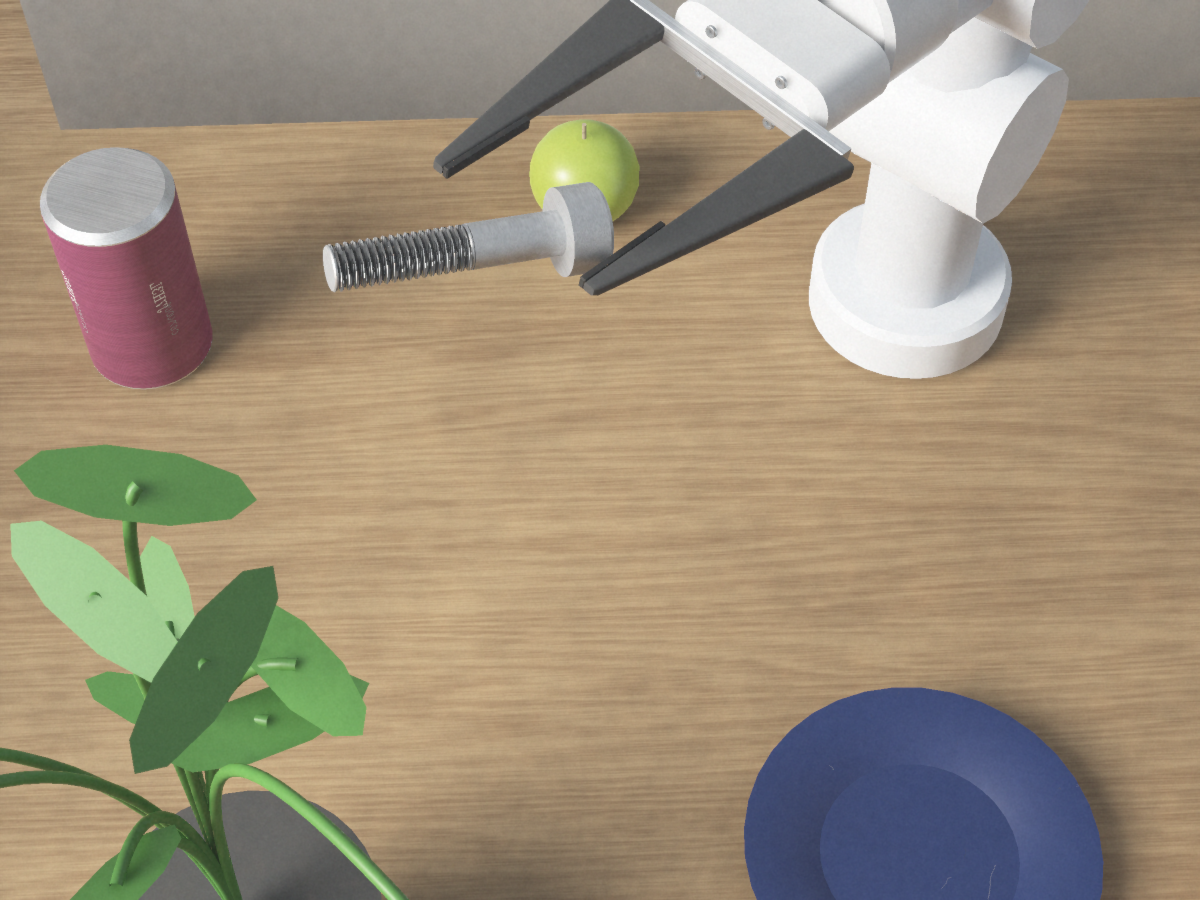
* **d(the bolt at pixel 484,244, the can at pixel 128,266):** 37.0 cm.
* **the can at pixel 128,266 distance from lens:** 94.3 cm.
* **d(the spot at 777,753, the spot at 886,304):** 26.3 cm.
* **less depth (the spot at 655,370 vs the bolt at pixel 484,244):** The bolt at pixel 484,244.
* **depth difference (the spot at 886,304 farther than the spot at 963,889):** 15.9 cm.
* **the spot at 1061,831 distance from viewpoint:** 86.3 cm.
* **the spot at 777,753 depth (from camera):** 88.3 cm.
